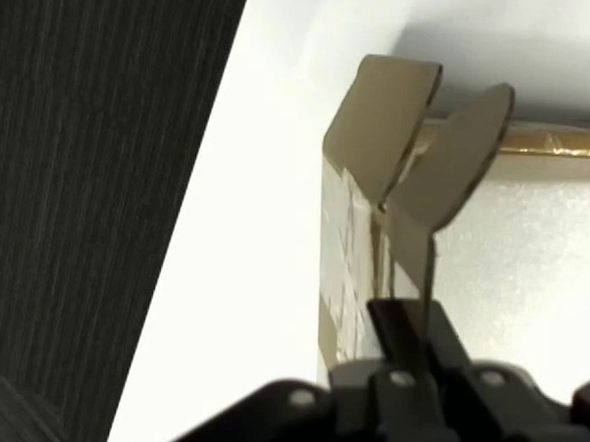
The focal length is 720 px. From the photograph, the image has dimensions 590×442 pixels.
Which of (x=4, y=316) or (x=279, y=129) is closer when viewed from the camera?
(x=279, y=129)

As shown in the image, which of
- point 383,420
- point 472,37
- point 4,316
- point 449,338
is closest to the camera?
point 383,420

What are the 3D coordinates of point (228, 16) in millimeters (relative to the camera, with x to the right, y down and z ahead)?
(-106, -323, 1158)

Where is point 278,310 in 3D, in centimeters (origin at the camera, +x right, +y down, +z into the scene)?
(-0.9, 4.9, 38.9)

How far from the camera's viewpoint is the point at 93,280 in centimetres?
138.2

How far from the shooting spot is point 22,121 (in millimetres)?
1311

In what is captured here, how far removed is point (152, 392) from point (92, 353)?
3.530ft

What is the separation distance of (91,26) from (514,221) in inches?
42.36

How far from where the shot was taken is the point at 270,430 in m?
0.109

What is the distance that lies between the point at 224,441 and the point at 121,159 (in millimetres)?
1225

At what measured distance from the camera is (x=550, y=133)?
28.6 centimetres

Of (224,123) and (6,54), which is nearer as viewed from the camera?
(224,123)

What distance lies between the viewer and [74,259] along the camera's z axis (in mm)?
1377

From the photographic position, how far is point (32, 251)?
139.7 centimetres

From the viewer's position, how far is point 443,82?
13.10 inches

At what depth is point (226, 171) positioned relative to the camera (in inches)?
14.58

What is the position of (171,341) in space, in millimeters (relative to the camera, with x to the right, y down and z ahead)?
(-72, 70, 411)

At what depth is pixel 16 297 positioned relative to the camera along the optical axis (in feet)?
4.738

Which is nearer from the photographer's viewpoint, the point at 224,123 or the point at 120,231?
the point at 224,123

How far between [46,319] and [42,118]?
416 mm

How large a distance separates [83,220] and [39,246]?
0.122 metres

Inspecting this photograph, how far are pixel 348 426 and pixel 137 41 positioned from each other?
1169 mm

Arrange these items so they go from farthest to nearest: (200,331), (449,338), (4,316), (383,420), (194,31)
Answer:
(4,316) → (194,31) → (200,331) → (449,338) → (383,420)
